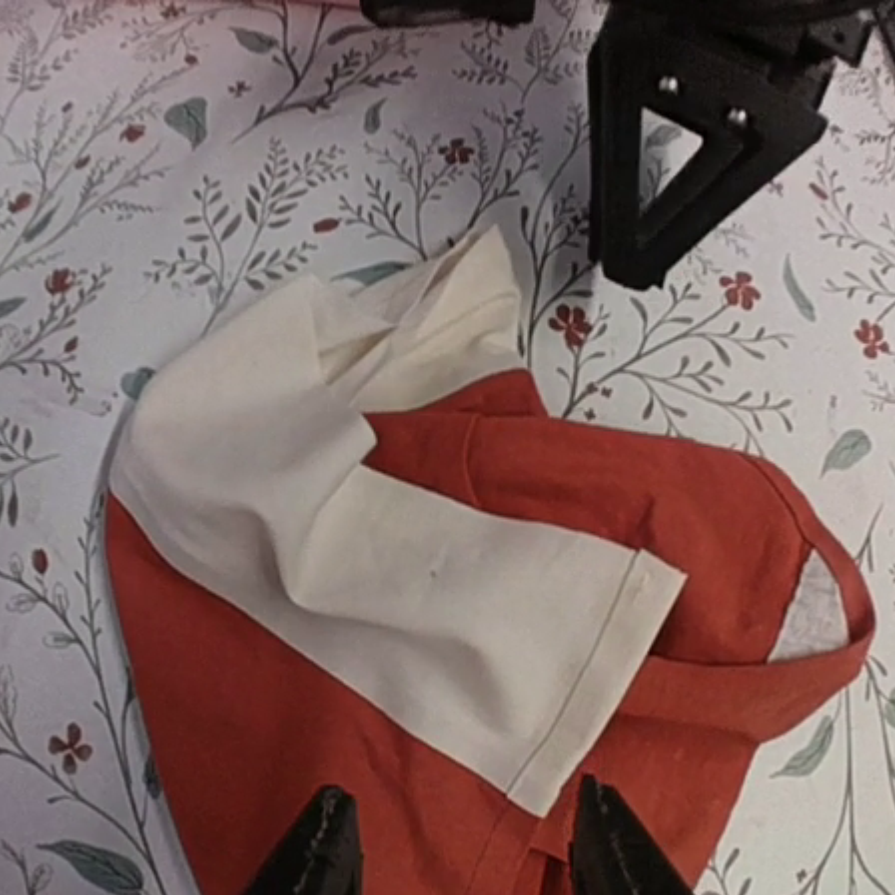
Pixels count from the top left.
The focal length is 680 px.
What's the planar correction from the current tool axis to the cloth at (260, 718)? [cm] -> It's 5.7 centimetres to the left and 4.9 centimetres down.
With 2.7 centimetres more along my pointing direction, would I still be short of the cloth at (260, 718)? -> yes
